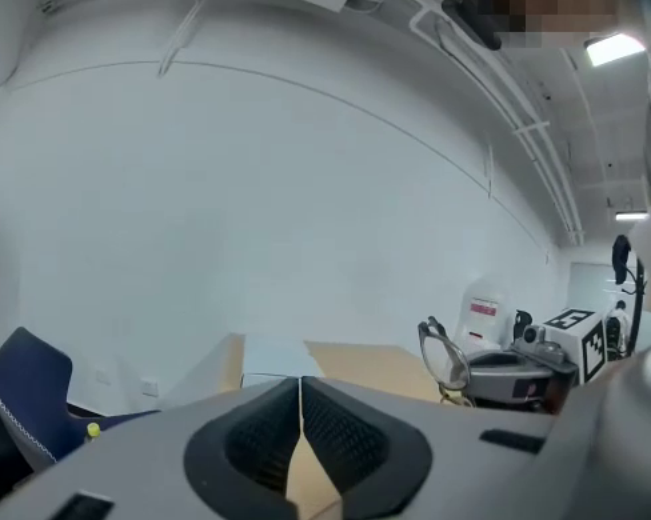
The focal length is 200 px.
Estimate, in the real 3D scene, the distance from the surface at column 404, row 262 to the surface at column 368, row 167. In cm, please. Number only.
60.2

What's the range from the camera to the surface at column 368, row 167? In cm, please. Number only.
113.0

Say how far the surface at column 210, row 275 is from the surface at column 210, row 167. In cm, please. Number only.
50.9

Estimate the distance from the camera to the surface at column 404, row 262. In cm, please. Number only.
122.6

Distance of the surface at column 136, row 134 from the lens? In cm, please. Number only.
63.9

Estimate the distance from the camera to the surface at column 210, row 167. In cm, please. Number only.
80.0

